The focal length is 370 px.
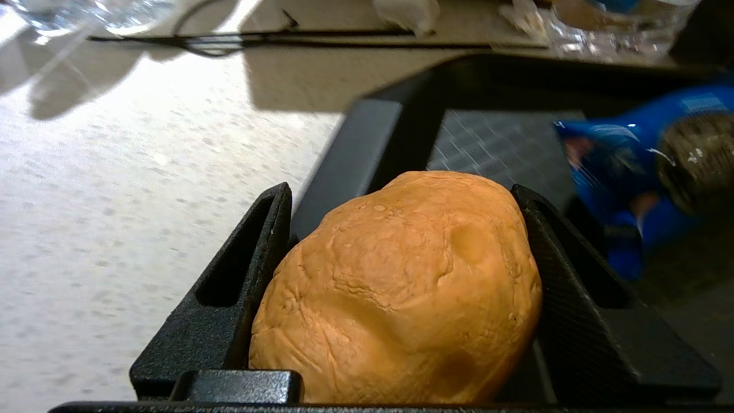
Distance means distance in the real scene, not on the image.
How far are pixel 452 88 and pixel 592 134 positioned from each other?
10.0 centimetres

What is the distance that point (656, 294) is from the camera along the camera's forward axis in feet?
0.45

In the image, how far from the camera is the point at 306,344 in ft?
0.22

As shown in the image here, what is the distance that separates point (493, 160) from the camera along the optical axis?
18.5 centimetres

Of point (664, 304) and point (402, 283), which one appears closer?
point (402, 283)

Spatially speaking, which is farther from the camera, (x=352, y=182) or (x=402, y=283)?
(x=352, y=182)

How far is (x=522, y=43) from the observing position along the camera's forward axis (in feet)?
0.81

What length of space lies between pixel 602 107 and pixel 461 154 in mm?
85

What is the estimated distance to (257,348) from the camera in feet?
0.23

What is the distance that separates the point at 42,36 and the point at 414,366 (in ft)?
1.38

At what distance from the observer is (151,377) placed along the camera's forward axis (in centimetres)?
6.1

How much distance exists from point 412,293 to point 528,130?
157 millimetres

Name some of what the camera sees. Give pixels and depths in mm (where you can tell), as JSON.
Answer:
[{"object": "orange potato", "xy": [402, 292], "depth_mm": 68}, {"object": "desk", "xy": [144, 190]}, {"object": "black tray", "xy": [372, 144], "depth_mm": 190}]

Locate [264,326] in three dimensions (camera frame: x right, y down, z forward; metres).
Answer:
(-0.021, 0.024, 0.073)

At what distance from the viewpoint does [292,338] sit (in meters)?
0.07

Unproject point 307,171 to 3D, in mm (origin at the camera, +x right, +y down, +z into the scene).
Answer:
(-36, -20, 210)

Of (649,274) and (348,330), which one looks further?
(649,274)

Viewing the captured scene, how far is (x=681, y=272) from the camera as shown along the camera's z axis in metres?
0.14
